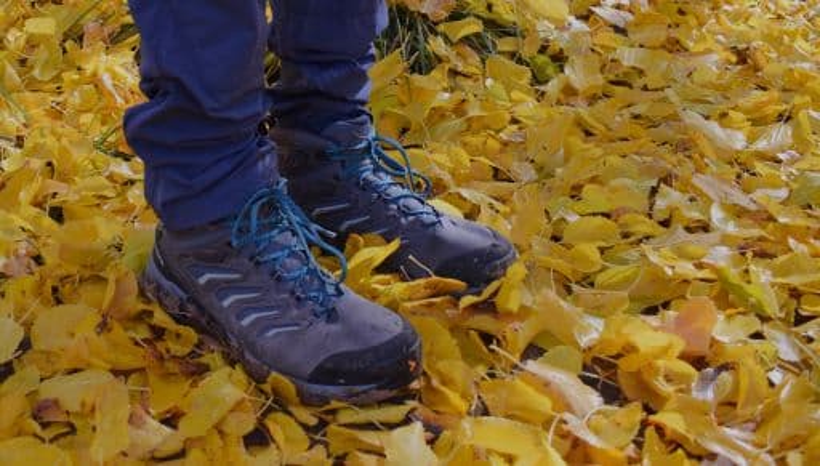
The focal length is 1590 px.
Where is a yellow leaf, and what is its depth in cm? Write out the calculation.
Pixel: (375, 415)
Edge pixels: (337, 418), (415, 405)
Size in pixels = √((415 − 337)² + (418 − 405)²) = 79 px
Real size ≈ 6.9 cm
Distance = focal length × real size / size in pixels = 1590 × 6.9 / 79 = 138.9 cm
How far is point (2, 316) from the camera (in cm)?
145.3
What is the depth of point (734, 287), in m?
1.581
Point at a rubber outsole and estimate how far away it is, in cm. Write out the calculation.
Pixel: (255, 365)
Edge pixels: (140, 285), (389, 397)
Size in pixels = √((389 − 140)² + (397 − 285)²) = 273 px
Real size ≈ 25.4 cm
Distance = focal length × real size / size in pixels = 1590 × 25.4 / 273 = 147.9 cm
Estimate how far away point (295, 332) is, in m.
1.398
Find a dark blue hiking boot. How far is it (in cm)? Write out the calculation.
Pixel: (282, 305)
Edge pixels: (160, 228), (410, 381)
Size in pixels = √((410 − 160)² + (381 − 228)²) = 293 px
Real size ≈ 26.3 cm
Distance = focal length × real size / size in pixels = 1590 × 26.3 / 293 = 142.7 cm
